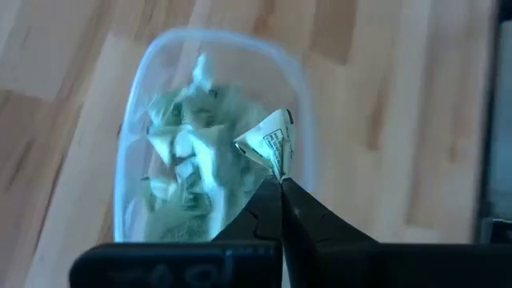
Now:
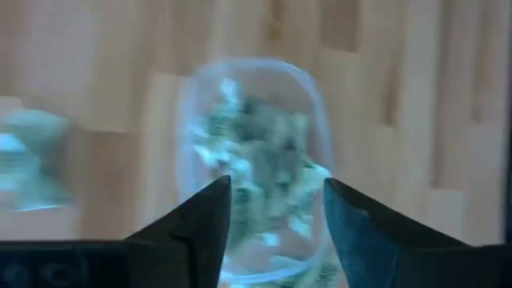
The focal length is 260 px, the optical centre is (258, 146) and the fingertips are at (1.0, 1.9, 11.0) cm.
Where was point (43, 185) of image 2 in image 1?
out of view
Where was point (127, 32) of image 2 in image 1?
out of view
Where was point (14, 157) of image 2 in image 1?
out of view
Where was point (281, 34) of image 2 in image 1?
[269, 30]
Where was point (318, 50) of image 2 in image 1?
[307, 51]
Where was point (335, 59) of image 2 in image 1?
[324, 66]
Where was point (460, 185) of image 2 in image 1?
[433, 225]
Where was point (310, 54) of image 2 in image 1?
[299, 54]
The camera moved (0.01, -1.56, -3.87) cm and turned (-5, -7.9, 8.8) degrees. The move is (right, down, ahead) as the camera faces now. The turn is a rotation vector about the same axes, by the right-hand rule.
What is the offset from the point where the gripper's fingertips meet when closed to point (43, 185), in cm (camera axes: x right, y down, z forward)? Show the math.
In image 1: out of view, so can't triangulate
Depth by eye ~ 18.0 cm
Right of the camera ~ -15.1 cm
Down from the camera ~ 2.7 cm
Offset = (right, down, depth) - fingertips = (-15.1, 2.7, 18.0) - (1.0, 1.9, 11.0) = (-16.1, 0.8, 7.0) cm
Between the fingers? no
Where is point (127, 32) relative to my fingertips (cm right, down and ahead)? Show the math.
In image 1: out of view, so can't triangulate
Depth by eye ~ 19.6 cm
Right of the camera ~ -10.0 cm
Down from the camera ~ -8.7 cm
Offset = (right, down, depth) - fingertips = (-10.0, -8.7, 19.6) - (1.0, 1.9, 11.0) = (-11.0, -10.6, 8.6) cm
Between the fingers? no
